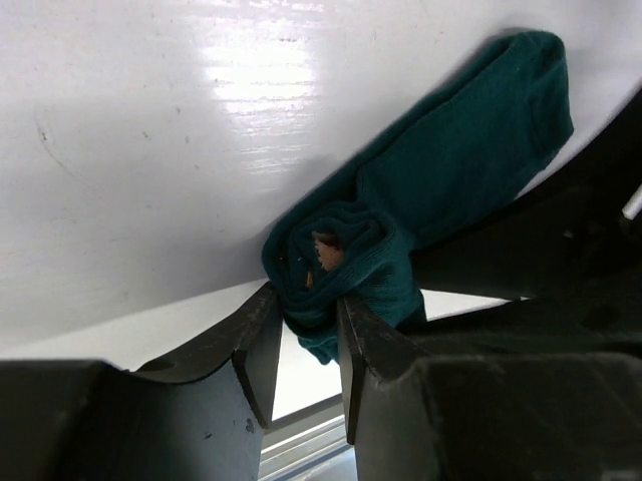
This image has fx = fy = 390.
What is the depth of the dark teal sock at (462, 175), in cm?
15.7
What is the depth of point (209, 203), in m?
0.12
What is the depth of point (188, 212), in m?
0.12
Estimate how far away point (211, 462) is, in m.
0.07
